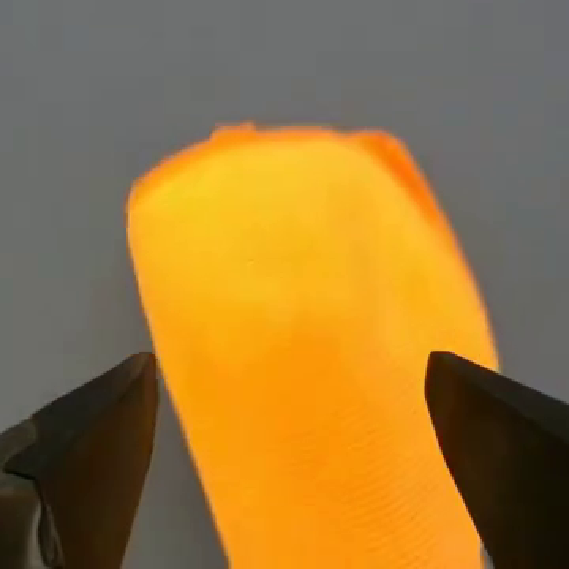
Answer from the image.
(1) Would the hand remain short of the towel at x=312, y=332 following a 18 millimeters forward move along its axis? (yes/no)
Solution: Yes.
